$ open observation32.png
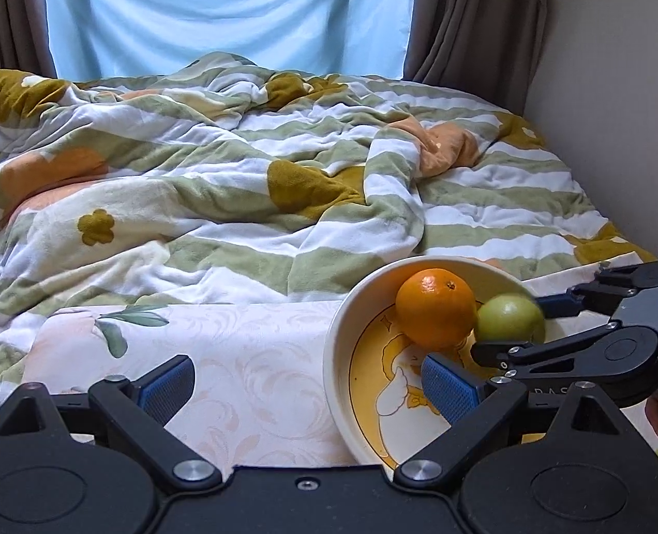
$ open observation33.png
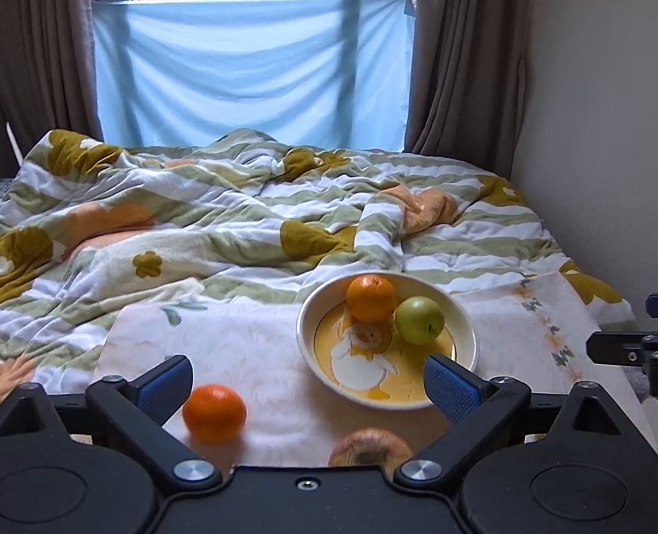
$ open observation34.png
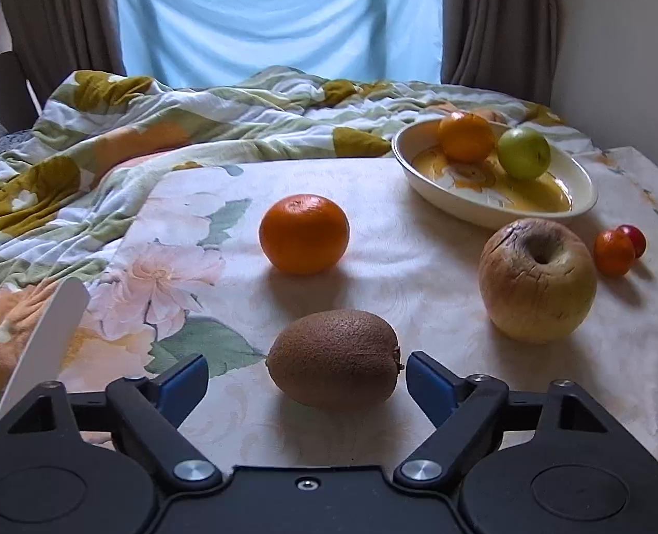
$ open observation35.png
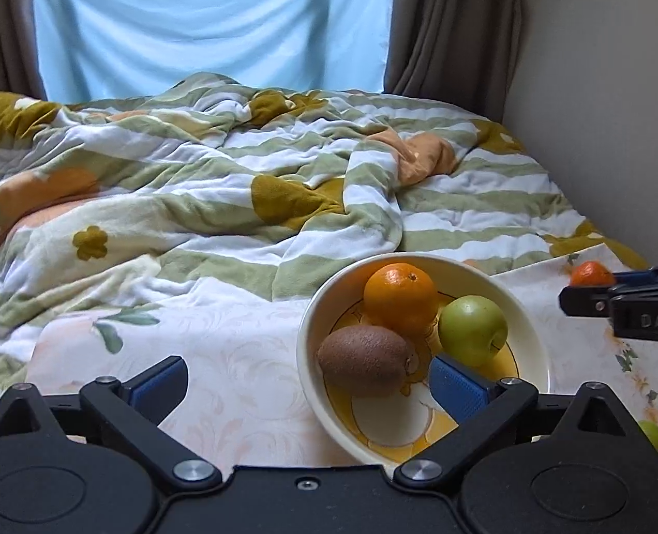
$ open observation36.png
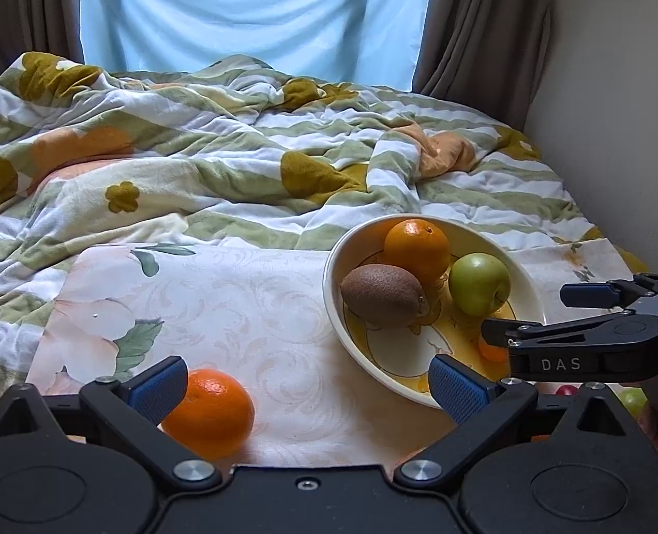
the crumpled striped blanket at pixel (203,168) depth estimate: 67.2 cm
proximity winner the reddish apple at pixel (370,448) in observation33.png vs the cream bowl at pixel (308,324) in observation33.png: the reddish apple
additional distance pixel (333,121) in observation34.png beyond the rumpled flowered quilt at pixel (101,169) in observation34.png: 22.2 cm
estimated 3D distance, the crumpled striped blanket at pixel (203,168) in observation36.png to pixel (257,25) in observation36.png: 87.2 cm
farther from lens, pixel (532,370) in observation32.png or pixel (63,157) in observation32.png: pixel (63,157) in observation32.png
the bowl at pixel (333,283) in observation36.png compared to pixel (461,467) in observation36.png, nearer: pixel (461,467) in observation36.png
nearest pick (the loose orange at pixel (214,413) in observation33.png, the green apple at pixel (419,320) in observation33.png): the loose orange
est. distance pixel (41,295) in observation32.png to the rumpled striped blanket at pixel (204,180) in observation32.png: 33.5 cm
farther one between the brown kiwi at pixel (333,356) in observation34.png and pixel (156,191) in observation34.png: pixel (156,191) in observation34.png
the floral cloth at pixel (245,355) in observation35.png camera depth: 28.4 cm
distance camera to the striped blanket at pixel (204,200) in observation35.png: 64.8 cm
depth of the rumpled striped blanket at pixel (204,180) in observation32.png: 62.1 cm
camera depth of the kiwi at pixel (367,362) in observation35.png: 24.3 cm
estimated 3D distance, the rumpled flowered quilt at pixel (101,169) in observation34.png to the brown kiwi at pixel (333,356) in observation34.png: 83.6 cm
